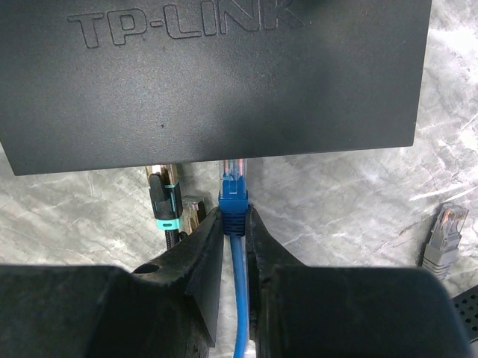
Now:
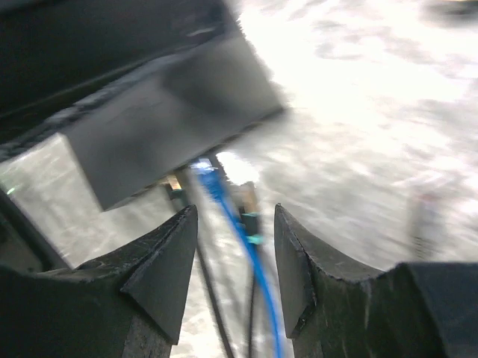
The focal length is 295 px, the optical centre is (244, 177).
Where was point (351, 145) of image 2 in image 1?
hidden
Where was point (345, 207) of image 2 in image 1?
[340, 221]
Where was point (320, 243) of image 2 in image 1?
on the gripper
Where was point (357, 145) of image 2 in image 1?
hidden
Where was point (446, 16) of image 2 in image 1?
out of view
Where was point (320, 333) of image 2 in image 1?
on the gripper
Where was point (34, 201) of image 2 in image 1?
out of view
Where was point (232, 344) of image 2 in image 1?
out of view
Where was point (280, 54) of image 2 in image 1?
out of view
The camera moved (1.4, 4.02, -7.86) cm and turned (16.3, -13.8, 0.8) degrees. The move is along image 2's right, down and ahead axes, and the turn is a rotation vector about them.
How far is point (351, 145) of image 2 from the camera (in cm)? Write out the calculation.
Same point in image 1: hidden, so can't triangulate
Depth by eye ≈ 19.6 cm
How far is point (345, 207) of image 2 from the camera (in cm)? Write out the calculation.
Same point in image 1: (340, 221)
Lens distortion: small
With the camera's turn undone = (340, 221) rotated by (-16.3, 13.8, -0.8) degrees = (444, 323)
Disparity in y = 323 - 207 = 116 px
Pixels from centre = 323 - 177 = 146 px
Depth = (focal length · move down - pixels from centre · move ahead) / disparity = (295 · 4.02 - 146 · (-7.86)) / 116 = (1185.9 - (-1147.56)) / 116 = 2333.46 / 116 = 20.1 cm
